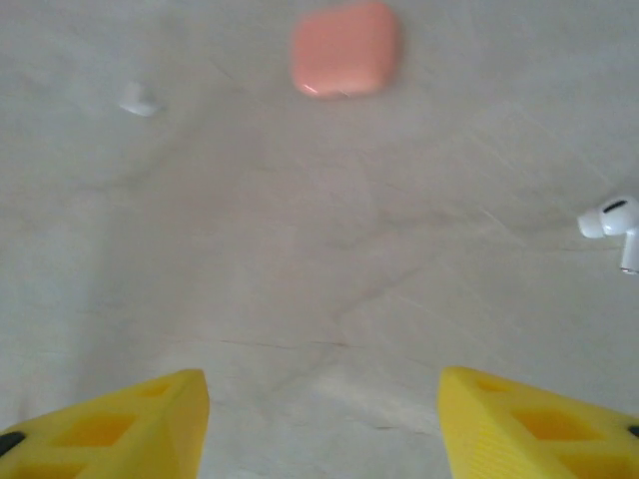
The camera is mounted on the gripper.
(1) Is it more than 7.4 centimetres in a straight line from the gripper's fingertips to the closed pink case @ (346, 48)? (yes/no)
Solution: yes
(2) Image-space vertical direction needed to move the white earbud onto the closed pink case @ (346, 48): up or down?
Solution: up
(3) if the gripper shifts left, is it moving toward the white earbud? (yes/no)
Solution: no
